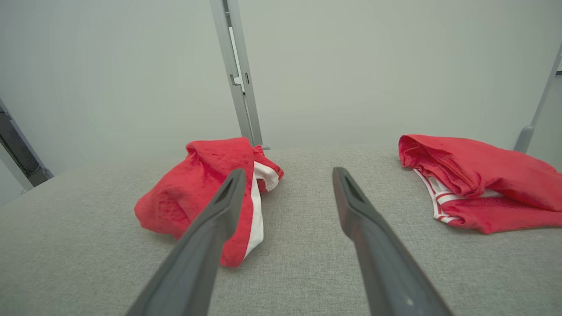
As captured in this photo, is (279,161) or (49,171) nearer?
(279,161)

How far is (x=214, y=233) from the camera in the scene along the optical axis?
0.242 feet

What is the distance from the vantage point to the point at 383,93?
702mm

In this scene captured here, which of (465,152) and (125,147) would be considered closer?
(465,152)

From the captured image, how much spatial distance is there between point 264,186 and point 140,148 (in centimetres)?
81.9

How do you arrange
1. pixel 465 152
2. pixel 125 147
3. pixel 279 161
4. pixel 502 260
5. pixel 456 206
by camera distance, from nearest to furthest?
pixel 502 260 → pixel 456 206 → pixel 465 152 → pixel 279 161 → pixel 125 147

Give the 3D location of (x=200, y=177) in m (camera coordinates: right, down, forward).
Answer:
(-0.084, 0.021, 0.229)

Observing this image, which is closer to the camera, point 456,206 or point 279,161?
point 456,206

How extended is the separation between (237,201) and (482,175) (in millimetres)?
284

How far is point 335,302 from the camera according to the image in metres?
0.19

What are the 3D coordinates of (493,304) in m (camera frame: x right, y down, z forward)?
(0.176, 0.122, 0.169)

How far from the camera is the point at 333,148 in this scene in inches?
17.93

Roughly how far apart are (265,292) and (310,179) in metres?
0.18

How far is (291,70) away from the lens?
697 mm

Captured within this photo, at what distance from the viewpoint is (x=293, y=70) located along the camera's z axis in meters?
0.70

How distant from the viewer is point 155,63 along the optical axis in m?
0.72

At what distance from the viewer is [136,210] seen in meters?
0.26

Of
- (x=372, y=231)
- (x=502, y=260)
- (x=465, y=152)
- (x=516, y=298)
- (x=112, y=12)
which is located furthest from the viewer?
(x=112, y=12)

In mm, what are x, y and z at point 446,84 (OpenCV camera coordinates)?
(520, -231, 671)

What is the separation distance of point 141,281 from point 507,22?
3.312 ft

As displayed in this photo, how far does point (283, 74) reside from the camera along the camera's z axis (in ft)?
2.31

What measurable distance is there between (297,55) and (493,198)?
0.59 metres

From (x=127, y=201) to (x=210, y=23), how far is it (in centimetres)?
56.8
